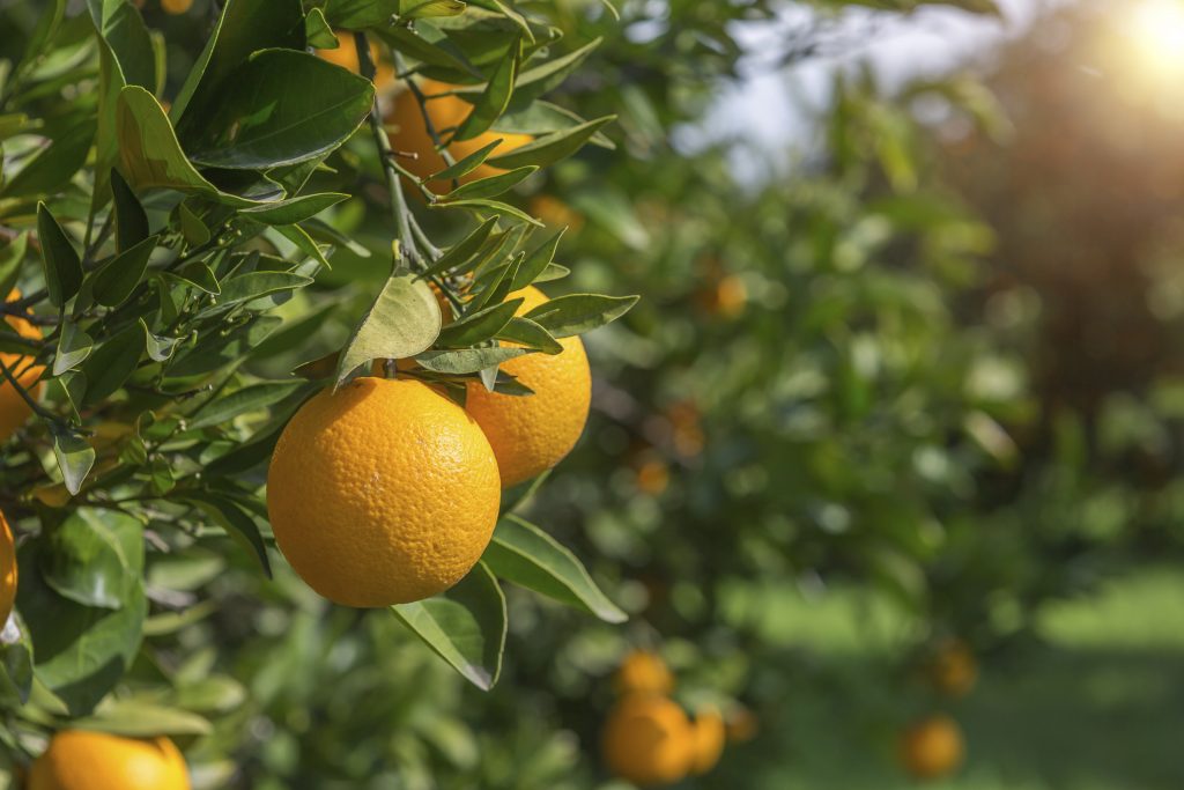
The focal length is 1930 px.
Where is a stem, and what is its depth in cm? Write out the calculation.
Pixel: (387, 159)
Endpoints: (356, 34), (413, 267)
Size in pixels = √((413 − 356)² + (267 − 34)²) = 240 px
Actual size ≈ 8.2 cm
Distance from the camera = focal length × actual size / size in pixels = 1930 × 8.2 / 240 = 65.9 cm
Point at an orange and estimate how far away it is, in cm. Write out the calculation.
Pixel: (382, 492)
Endpoints: (267, 510), (495, 473)
Size in pixels = √((495 − 267)² + (510 − 473)²) = 231 px
Actual size ≈ 7.2 cm
Distance from the camera = focal length × actual size / size in pixels = 1930 × 7.2 / 231 = 60.2 cm
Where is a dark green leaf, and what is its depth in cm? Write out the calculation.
Pixel: (546, 569)
Endpoints: (494, 534), (626, 620)
Size in pixels = √((626 − 494)² + (620 − 534)²) = 158 px
Actual size ≈ 5.6 cm
Distance from the camera = focal length × actual size / size in pixels = 1930 × 5.6 / 158 = 68.4 cm
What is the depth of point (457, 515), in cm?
60.4
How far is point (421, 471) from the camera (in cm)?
60.0
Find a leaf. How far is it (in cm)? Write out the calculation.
Pixel: (83, 629)
Endpoints: (68, 711), (106, 510)
Size in pixels = √((106 − 68)² + (711 − 510)²) = 205 px
Actual size ≈ 7.7 cm
Distance from the camera = focal length × actual size / size in pixels = 1930 × 7.7 / 205 = 72.5 cm
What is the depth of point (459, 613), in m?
0.67
